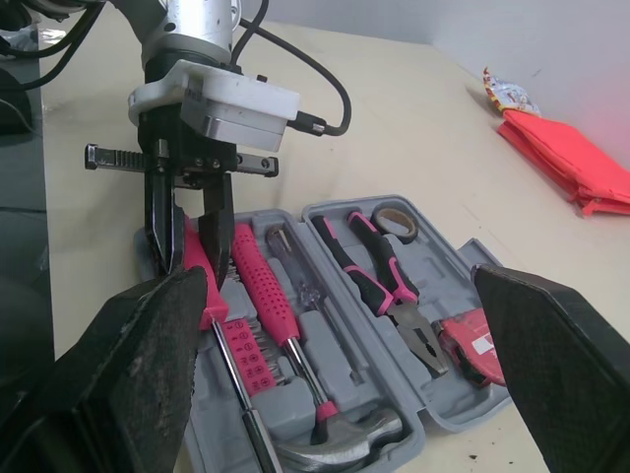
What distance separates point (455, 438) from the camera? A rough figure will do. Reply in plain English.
Point (455, 438) lies at roughly 23 cm from the camera.
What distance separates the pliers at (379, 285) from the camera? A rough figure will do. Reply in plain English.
The pliers at (379, 285) lies at roughly 28 cm from the camera.
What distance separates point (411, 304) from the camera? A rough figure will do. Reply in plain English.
Point (411, 304) lies at roughly 28 cm from the camera.
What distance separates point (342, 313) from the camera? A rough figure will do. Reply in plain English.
Point (342, 313) lies at roughly 26 cm from the camera.
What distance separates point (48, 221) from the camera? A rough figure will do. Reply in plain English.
Point (48, 221) lies at roughly 27 cm from the camera.
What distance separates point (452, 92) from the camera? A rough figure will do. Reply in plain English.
Point (452, 92) lies at roughly 72 cm from the camera.
